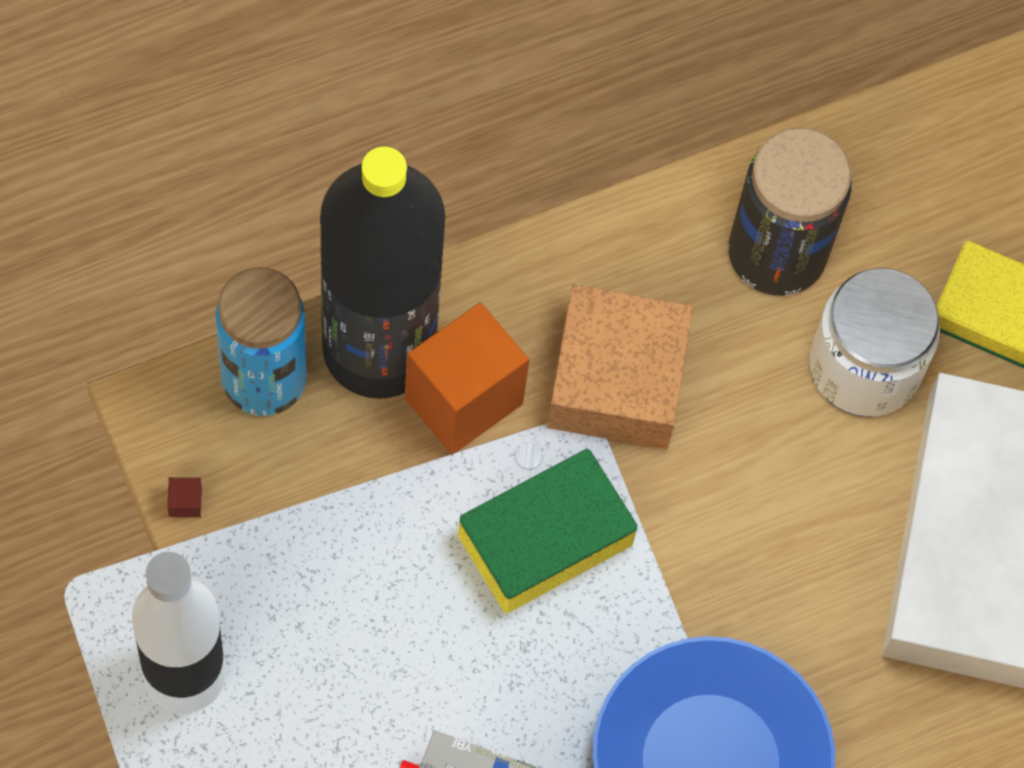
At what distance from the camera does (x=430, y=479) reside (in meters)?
2.324

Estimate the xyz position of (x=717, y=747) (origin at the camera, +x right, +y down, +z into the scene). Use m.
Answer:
(0.151, 0.267, 2.252)

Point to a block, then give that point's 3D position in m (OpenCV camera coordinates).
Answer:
[466, 378], at (-0.034, -0.004, 2.259)

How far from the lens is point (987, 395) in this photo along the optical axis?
91.64 inches

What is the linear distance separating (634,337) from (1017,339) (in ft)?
0.985

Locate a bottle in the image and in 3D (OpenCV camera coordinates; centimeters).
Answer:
[379,271], at (-9.2, -7.8, 213.4)

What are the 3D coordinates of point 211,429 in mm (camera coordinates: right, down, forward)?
(-229, 35, 2334)

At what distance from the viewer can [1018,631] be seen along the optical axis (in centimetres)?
225.7

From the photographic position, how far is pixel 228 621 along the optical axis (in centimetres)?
227.4

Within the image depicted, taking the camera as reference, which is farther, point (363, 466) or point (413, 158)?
point (413, 158)

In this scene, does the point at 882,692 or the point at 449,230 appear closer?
the point at 882,692

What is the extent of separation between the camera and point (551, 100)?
3.193m

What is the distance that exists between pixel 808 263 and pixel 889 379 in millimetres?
117

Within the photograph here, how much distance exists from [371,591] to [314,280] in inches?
33.82

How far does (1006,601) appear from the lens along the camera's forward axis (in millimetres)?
2265

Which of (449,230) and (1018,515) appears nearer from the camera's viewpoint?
(1018,515)

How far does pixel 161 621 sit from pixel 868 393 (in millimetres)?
578

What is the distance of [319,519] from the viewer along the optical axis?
7.571ft

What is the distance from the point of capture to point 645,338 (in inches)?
91.40
